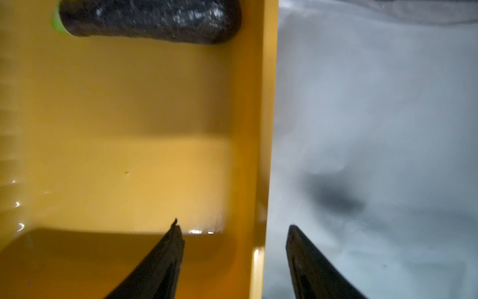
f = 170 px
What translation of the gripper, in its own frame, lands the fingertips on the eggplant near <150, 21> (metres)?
left: 0.061, then up: 0.106, then forward: 0.081

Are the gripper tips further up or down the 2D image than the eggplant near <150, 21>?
down

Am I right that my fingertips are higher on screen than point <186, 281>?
yes

